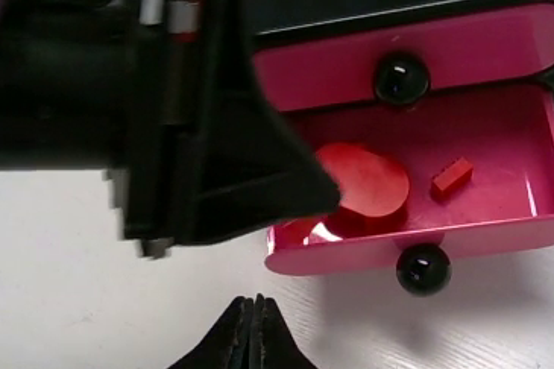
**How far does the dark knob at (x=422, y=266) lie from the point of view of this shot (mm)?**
323

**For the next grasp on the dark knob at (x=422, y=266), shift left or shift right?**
right

